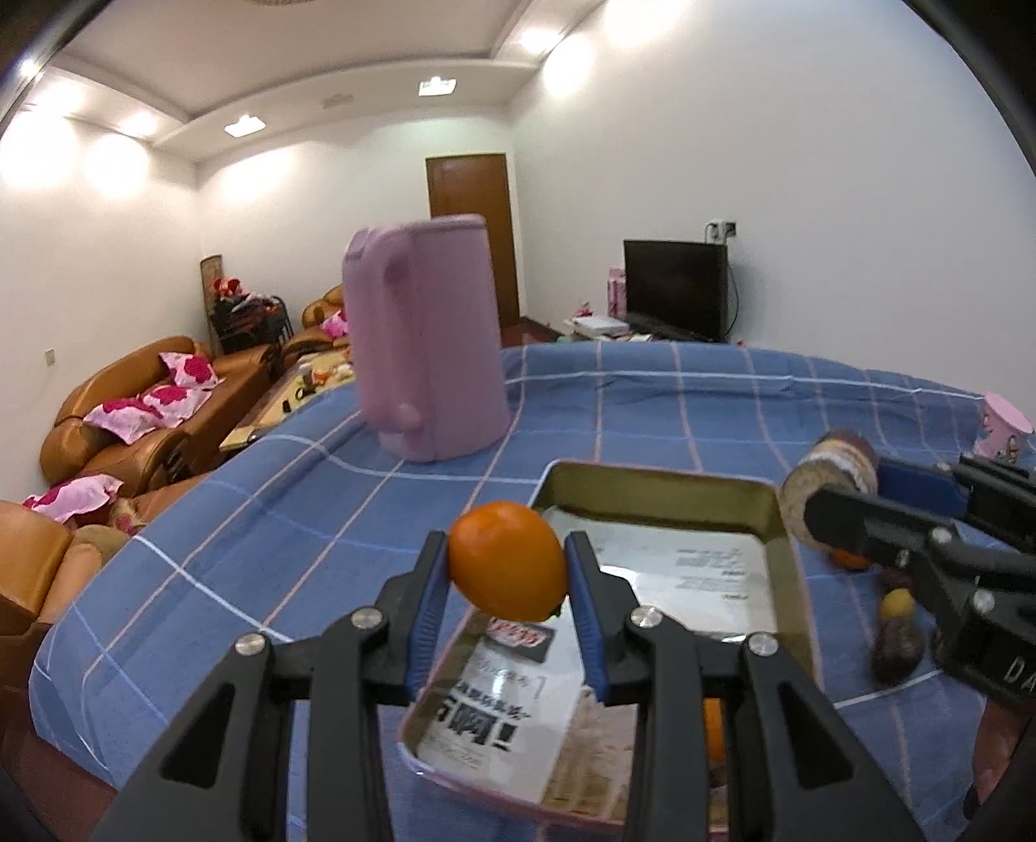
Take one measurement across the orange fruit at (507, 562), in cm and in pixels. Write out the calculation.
Actual span ≈ 3.5 cm
Opposite edges: (507, 501), (507, 620)
Apparent span = 620 − 501 = 119 px
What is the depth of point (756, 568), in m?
0.201
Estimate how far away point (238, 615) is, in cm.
18.8
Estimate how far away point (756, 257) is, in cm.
127.4
